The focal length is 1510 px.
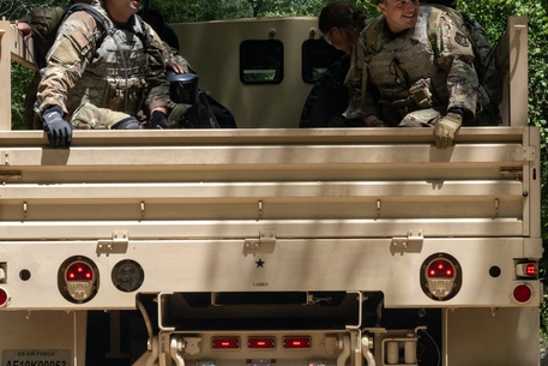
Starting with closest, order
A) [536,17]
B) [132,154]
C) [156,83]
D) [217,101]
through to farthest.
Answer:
[132,154], [156,83], [217,101], [536,17]

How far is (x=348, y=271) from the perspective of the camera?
6.59 m

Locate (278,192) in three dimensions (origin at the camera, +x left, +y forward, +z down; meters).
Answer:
(-0.02, 6.59, 0.04)

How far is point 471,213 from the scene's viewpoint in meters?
6.61

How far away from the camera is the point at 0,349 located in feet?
22.4

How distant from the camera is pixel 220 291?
659 cm

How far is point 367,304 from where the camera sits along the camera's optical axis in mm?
7200

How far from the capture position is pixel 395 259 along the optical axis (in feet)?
21.6

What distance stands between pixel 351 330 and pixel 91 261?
1204mm

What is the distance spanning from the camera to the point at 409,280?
21.6ft

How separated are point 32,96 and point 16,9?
15.0 metres

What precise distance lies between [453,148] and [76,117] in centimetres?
203

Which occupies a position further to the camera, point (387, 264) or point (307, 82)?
point (307, 82)

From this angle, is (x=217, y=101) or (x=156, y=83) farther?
(x=217, y=101)

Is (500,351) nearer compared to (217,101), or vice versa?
(500,351)

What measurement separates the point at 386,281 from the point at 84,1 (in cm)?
266

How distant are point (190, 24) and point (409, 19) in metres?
2.76

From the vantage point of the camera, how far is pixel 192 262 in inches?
260

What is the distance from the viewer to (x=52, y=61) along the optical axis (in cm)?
746

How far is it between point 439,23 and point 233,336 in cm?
198

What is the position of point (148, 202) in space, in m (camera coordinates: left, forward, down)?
(0.55, 6.60, 0.08)

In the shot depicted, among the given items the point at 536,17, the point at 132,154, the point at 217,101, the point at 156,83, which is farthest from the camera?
the point at 536,17

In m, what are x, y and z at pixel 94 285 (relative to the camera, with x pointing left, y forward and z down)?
(0.79, 6.62, 0.45)
